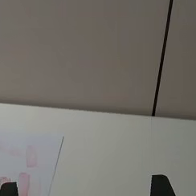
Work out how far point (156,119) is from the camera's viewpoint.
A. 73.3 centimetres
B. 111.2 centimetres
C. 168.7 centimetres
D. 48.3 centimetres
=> D
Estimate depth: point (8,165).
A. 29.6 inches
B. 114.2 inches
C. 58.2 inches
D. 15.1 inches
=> D
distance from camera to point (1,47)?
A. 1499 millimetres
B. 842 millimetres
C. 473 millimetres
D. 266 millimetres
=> C
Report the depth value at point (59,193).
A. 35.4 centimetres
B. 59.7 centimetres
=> A
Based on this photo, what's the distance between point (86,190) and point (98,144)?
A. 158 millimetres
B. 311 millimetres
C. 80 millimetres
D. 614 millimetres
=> C
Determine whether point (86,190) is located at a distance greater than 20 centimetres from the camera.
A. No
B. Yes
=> B
